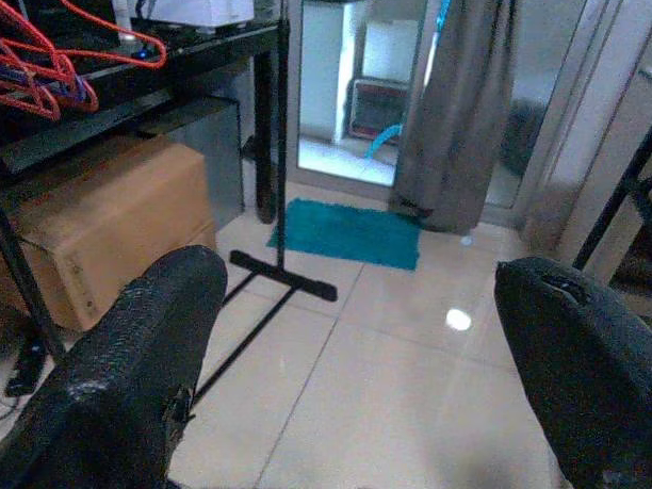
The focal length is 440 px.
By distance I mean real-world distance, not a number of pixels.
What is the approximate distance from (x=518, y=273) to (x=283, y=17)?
3.372ft

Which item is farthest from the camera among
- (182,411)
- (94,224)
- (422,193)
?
(422,193)

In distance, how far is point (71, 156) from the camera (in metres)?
1.058

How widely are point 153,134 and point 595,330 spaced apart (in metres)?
1.249

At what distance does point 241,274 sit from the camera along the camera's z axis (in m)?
1.360

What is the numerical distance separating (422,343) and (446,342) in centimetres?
6.7

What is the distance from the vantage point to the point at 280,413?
3.263 feet

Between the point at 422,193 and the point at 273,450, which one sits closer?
the point at 273,450

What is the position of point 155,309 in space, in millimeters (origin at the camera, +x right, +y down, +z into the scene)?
(-28, 11, 71)

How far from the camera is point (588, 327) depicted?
0.236 feet

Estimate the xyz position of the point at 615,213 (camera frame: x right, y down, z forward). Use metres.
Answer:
(0.669, -0.072, 1.007)

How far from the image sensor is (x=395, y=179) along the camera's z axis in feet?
5.360

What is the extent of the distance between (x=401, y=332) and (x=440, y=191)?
1.739ft

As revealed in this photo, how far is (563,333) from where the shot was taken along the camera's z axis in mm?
78

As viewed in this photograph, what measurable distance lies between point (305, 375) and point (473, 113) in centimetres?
89.8

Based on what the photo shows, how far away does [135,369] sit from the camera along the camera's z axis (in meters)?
0.063

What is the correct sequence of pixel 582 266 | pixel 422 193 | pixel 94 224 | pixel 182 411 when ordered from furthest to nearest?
1. pixel 422 193
2. pixel 582 266
3. pixel 94 224
4. pixel 182 411

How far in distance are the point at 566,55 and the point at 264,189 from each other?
3.424 ft

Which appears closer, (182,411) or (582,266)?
(182,411)

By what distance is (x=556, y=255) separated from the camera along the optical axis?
149.1 cm

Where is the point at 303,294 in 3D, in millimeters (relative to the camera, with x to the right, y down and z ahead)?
(-68, 148, 1303)

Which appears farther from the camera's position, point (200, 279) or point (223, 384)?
point (223, 384)

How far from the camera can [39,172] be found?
39.46 inches
